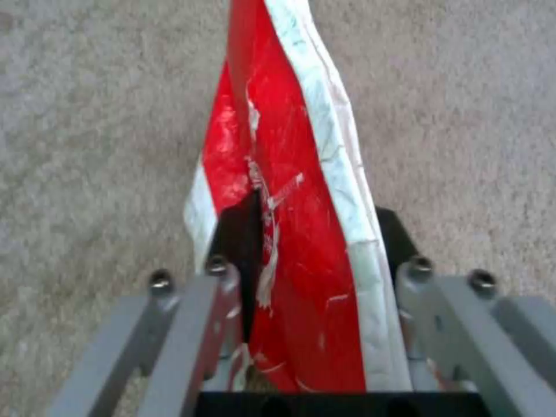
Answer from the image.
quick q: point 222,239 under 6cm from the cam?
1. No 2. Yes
1
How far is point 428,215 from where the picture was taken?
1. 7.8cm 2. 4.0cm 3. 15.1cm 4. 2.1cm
3
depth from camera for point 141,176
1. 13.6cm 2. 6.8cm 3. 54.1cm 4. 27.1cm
1
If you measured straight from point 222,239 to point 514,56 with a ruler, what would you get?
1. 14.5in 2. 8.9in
2
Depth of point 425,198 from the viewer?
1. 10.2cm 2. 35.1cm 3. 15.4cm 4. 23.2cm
3
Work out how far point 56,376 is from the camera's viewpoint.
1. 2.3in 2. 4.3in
2
